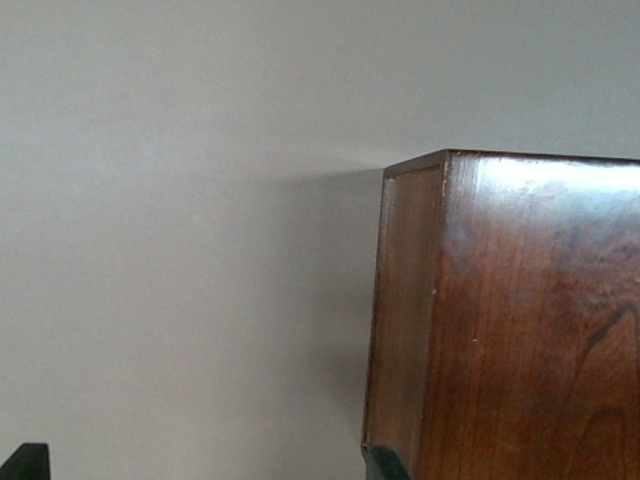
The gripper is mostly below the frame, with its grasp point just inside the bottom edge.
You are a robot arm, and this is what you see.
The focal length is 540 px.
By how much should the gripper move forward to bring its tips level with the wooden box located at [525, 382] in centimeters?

27.1

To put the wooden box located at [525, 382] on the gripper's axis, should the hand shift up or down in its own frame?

down

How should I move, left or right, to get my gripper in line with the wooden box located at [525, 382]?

right

